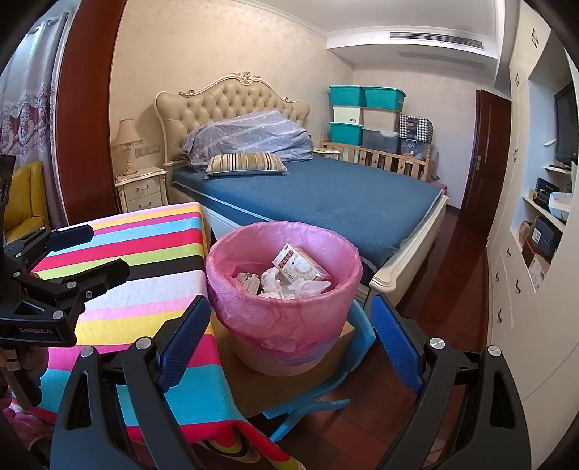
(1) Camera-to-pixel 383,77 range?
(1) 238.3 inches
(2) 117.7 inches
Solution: (2) 117.7 inches
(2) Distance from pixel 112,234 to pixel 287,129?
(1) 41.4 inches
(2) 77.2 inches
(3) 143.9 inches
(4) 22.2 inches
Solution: (2) 77.2 inches
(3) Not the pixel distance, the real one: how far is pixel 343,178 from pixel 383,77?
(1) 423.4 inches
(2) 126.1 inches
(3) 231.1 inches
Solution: (2) 126.1 inches
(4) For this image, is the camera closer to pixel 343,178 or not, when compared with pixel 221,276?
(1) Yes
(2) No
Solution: (2) No
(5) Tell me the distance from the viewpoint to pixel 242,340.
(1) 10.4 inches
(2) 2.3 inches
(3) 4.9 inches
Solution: (1) 10.4 inches
